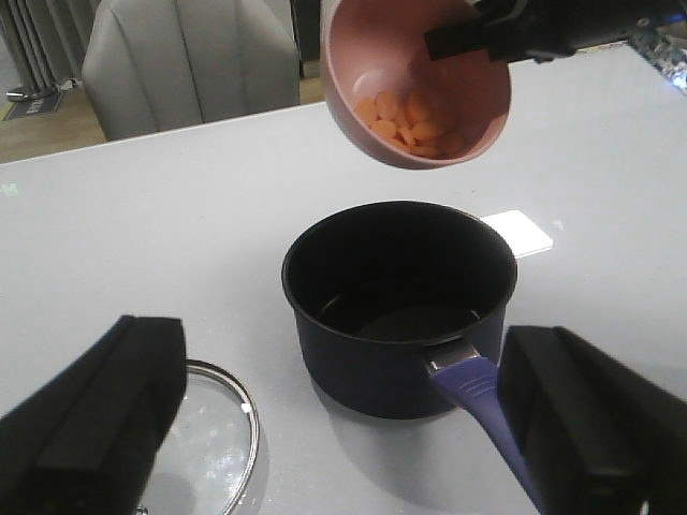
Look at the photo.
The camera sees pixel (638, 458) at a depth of 74 mm.
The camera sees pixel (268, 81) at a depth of 1260 mm.
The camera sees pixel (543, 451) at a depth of 87 mm.
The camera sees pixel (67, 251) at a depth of 595 mm.
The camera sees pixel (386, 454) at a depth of 352 mm.
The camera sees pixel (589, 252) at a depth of 512 mm.
